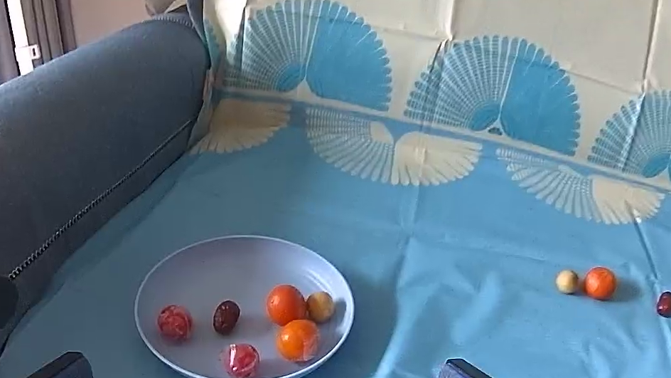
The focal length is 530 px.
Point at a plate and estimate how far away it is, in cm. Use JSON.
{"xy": [217, 270], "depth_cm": 52.5}
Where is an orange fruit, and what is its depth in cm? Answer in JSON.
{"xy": [299, 337], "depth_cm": 42.7}
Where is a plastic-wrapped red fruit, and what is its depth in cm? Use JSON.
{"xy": [173, 322], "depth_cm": 44.4}
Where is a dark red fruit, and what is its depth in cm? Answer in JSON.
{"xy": [228, 312], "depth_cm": 46.2}
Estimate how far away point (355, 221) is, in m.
0.618
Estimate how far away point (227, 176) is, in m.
0.693
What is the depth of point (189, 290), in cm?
50.1
